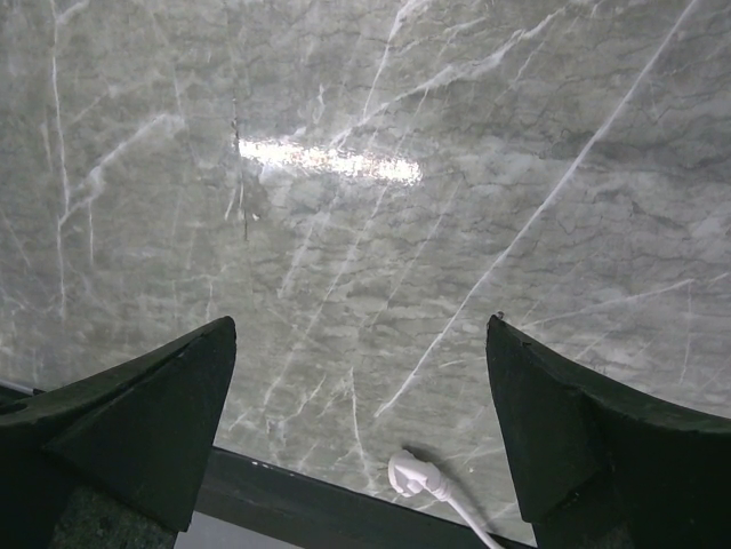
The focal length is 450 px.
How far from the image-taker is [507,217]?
0.780 feet

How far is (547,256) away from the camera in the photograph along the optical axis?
9.53 inches

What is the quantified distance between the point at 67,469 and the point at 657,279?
0.254 meters

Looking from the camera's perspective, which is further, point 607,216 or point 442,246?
point 442,246

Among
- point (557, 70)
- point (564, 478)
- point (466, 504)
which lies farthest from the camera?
point (466, 504)

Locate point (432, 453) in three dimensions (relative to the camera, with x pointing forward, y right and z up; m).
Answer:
(0.347, 0.045, -0.140)

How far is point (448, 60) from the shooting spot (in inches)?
8.22

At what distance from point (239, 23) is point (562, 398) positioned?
233 mm

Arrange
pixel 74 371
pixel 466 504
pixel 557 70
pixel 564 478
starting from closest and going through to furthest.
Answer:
pixel 564 478 → pixel 557 70 → pixel 466 504 → pixel 74 371

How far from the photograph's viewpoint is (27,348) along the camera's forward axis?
1.452ft

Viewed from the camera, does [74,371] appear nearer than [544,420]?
No

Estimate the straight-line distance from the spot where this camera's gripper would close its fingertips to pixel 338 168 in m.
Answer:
0.129

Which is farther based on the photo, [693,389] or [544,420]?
[693,389]

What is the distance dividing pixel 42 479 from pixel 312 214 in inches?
8.53

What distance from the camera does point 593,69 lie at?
0.637 ft

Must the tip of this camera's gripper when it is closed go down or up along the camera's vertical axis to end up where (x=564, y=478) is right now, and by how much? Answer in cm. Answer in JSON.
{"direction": "down", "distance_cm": 2.1}

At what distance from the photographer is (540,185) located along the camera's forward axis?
0.739 feet

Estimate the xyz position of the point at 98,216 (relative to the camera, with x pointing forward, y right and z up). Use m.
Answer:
(0.324, -0.200, 0.040)

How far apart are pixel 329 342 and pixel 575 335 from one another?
0.526 feet

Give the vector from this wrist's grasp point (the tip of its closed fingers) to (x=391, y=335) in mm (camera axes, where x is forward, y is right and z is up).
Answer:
(151, 17, -24)

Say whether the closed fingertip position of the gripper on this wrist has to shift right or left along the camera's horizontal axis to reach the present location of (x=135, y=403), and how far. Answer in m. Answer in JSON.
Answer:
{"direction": "left", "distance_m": 0.042}

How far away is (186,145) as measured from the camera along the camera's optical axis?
0.896 feet

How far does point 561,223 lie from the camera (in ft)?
0.758

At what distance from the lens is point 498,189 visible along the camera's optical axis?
0.232 meters

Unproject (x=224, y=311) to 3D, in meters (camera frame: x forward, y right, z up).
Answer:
(0.335, -0.112, -0.029)

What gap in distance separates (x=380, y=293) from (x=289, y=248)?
2.57 inches

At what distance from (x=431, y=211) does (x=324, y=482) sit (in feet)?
0.939
